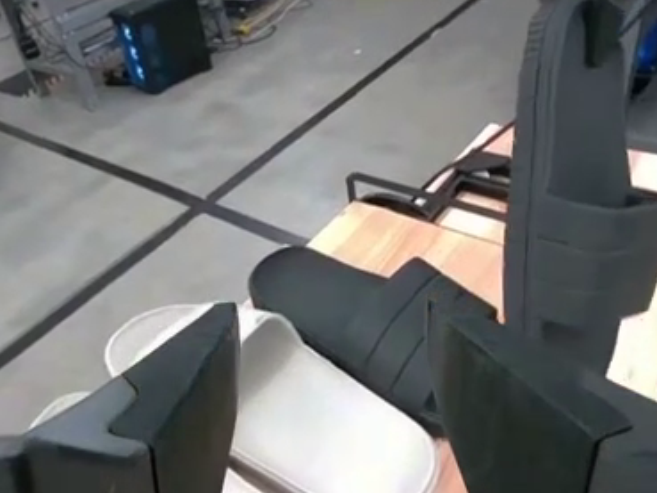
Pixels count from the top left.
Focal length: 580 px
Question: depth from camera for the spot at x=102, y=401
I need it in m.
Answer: 0.066

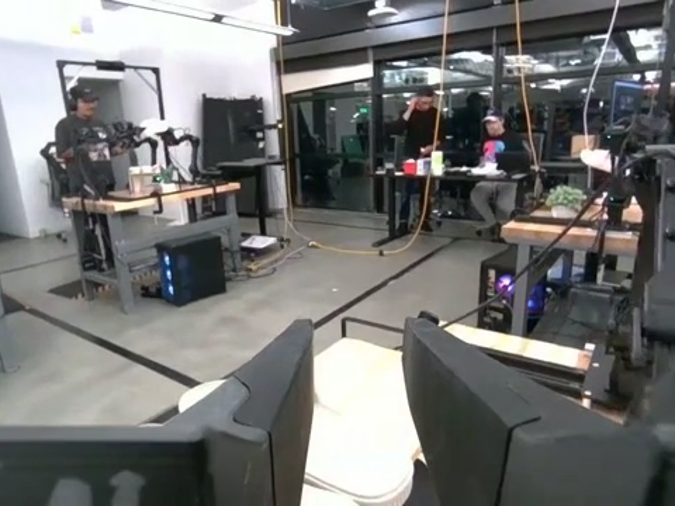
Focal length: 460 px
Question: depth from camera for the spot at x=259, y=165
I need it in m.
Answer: 4.635

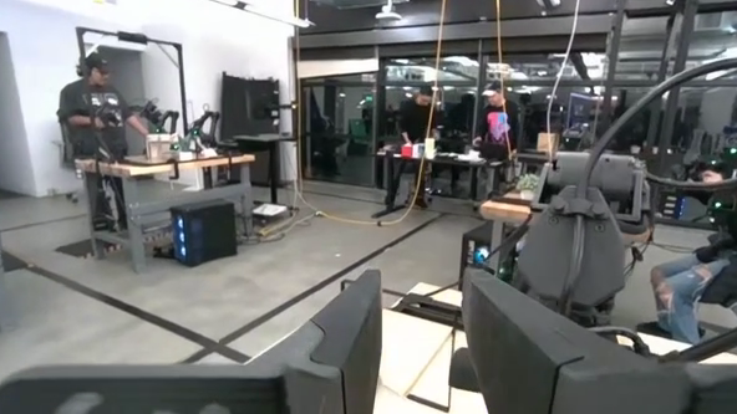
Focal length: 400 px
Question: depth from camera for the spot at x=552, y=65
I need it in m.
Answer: 4.593

